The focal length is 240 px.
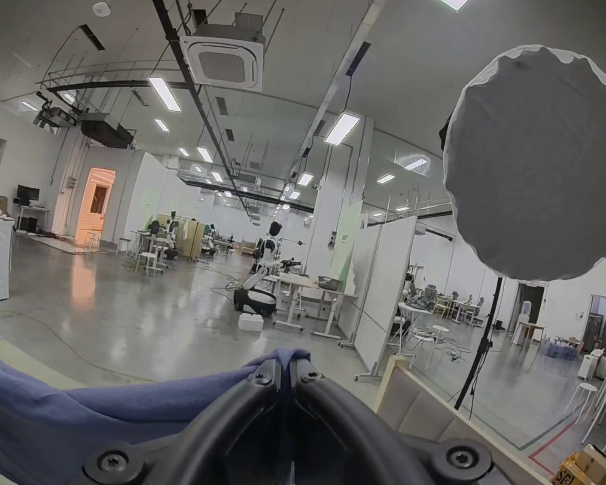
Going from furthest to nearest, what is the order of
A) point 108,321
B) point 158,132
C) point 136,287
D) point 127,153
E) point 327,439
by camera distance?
1. point 158,132
2. point 127,153
3. point 136,287
4. point 108,321
5. point 327,439

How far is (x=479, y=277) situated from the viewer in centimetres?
712.6

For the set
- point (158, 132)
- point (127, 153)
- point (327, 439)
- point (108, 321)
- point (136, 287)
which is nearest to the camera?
point (327, 439)

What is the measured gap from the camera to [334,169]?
19.493 feet

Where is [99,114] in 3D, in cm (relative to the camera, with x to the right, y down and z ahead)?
(-503.5, -335.4, 414.4)

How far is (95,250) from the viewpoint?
187.44 inches

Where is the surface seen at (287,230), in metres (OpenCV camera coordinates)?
(-0.452, -0.368, 7.149)

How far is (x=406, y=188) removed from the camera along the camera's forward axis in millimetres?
7598

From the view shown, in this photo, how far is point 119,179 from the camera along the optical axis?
210.12 inches

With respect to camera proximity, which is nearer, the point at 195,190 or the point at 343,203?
the point at 343,203

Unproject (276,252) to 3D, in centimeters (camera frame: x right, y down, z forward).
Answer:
(-42.3, 16.3, 386.6)

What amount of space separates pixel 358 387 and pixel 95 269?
15.788 feet

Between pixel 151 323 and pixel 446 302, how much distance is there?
8.538 m

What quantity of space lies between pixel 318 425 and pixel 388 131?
23.175 ft

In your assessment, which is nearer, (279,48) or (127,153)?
(279,48)

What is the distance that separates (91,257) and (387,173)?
828.6 cm

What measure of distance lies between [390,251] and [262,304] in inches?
79.24

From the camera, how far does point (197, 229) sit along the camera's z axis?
6.336 meters

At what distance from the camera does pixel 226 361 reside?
2.058 meters

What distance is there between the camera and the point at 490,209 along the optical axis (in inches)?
24.48

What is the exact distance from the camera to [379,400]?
0.760 metres

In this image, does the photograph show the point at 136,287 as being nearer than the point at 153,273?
Yes

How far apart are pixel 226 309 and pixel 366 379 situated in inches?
94.03
